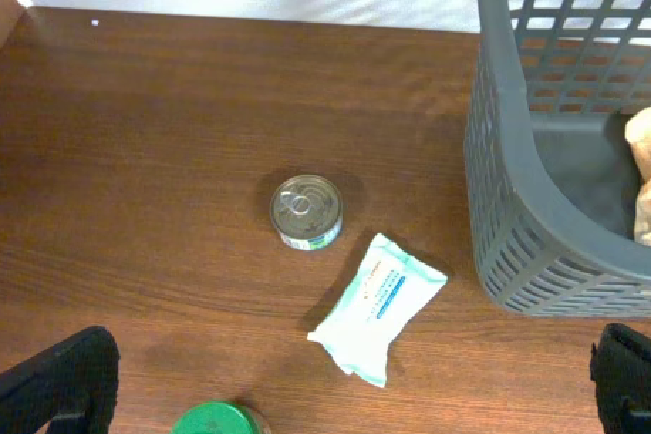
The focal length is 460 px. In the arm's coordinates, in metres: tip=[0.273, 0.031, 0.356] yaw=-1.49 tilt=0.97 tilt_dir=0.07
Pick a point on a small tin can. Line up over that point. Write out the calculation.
Small tin can: at (306, 207)
Spot straight below the gripper: (363, 425)
Gap right in the picture ≈ -0.063 m
Gap up in the picture ≈ 0.202 m
Picture right, in the arm's axes = (cos(yaw), sin(yaw)) = (cos(-1.49), sin(-1.49)) = (0.081, -0.997)
Picture up, in the arm's axes = (-sin(yaw), cos(yaw)) = (0.997, 0.081)
Move = gap right * picture right + gap up * picture up = -0.063 * (0.081, -0.997) + 0.202 * (0.997, 0.081) = (0.196, 0.079) m
Goal = tip + move = (0.273, 0.031) + (0.196, 0.079) = (0.469, 0.110) m
Distance to move = sqrt(0.196^2 + 0.079^2) = 0.211 m
Lined up before moving (within 0.02 m)? 0.211 >= 0.02, so no
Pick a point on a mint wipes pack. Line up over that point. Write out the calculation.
Mint wipes pack: at (394, 286)
Spot straight below the gripper: (363, 425)
Gap right in the picture ≈ 0.029 m
Gap up in the picture ≈ 0.119 m
Picture right, in the arm's axes = (cos(yaw), sin(yaw)) = (cos(-1.49), sin(-1.49)) = (0.081, -0.997)
Picture up, in the arm's axes = (-sin(yaw), cos(yaw)) = (0.997, 0.081)
Move = gap right * picture right + gap up * picture up = 0.029 * (0.081, -0.997) + 0.119 * (0.997, 0.081) = (0.121, -0.019) m
Goal = tip + move = (0.273, 0.031) + (0.121, -0.019) = (0.394, 0.012) m
Distance to move = sqrt(0.121^2 + (-0.019)^2) = 0.122 m
Lined up before moving (within 0.02 m)? 0.122 >= 0.02, so no
